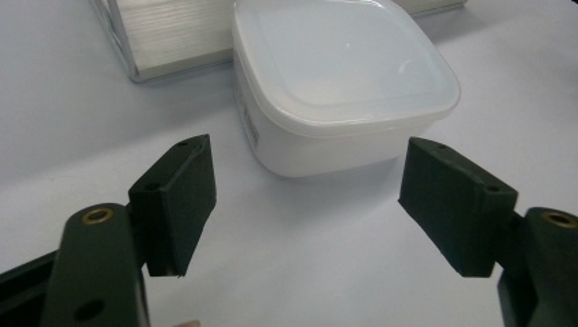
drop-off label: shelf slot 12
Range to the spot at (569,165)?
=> Roughly 258 mm
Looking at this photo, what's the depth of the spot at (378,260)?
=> Roughly 176 mm
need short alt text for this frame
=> Gripper facing a white lidded tub
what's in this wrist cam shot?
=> Two dark gripper fingers are spread in front of a white lidded container on a white surface, with part of a light wood-look object behind it.
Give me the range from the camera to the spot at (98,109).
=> Roughly 188 mm
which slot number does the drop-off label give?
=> The label gives shelf slot 12.
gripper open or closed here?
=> Open
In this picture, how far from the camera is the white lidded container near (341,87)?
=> Roughly 157 mm
